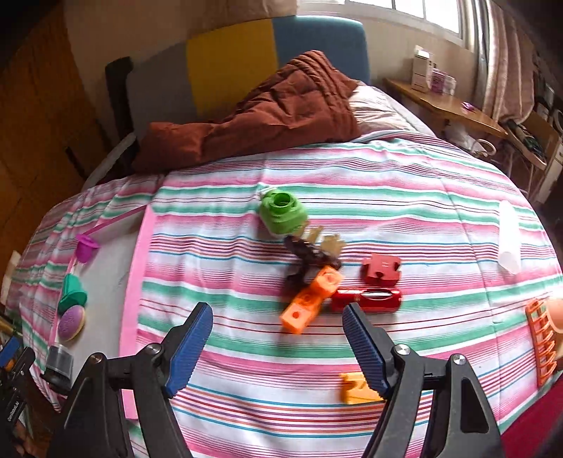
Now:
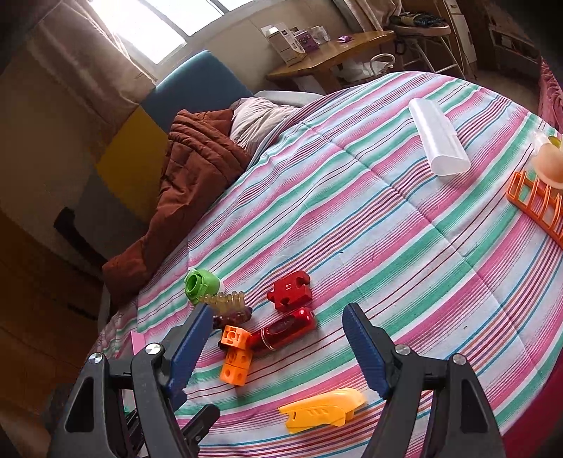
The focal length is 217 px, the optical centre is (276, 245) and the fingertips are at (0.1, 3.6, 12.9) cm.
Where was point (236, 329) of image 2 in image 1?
[335, 275]
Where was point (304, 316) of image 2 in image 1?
[397, 297]
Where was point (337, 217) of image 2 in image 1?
[430, 238]
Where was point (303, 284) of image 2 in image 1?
[397, 270]
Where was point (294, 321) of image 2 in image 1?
[391, 297]
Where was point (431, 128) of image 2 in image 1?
[510, 231]
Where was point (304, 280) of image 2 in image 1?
[398, 268]
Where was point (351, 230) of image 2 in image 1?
[437, 254]
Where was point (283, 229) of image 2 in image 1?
[383, 214]
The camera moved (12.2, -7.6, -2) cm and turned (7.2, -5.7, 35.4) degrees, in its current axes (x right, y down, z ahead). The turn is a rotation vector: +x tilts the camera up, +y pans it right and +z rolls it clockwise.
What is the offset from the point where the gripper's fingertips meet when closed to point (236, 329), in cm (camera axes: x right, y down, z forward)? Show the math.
In image 1: (335, 275)
Lens distortion: small
Without the rotation = (335, 275) rotated by (-7.2, 5.7, -35.4) degrees = (374, 254)
Parallax in x = 374 − 236 = 138 px
Pixels from centre = 374 − 276 = 98 px
Depth = (focal length × move right − pixels from centre × move ahead) / parallax = (217 × 12.2 − 98 × (-2)) / 138 = (2647.4 − (-196)) / 138 = 2843.4 / 138 = 20.6 cm
Right of the camera ≈ -4.1 cm
Down from the camera ≈ 8.6 cm
From the fingertips = (right, down, depth) − fingertips = (-4.1, 8.6, 20.6) − (0.1, 3.6, 12.9) = (-4.2, 5.0, 7.7) cm
Between the fingers? no
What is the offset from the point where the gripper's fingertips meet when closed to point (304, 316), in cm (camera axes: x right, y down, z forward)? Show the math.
In image 1: (397, 297)
Lens distortion: too large to triangulate
Depth ≈ 18.5 cm
Right of the camera ≈ 2.5 cm
Down from the camera ≈ 6.3 cm
From the fingertips = (right, down, depth) − fingertips = (2.5, 6.3, 18.5) − (0.1, 3.6, 12.9) = (2.4, 2.7, 5.6) cm
Between the fingers? no
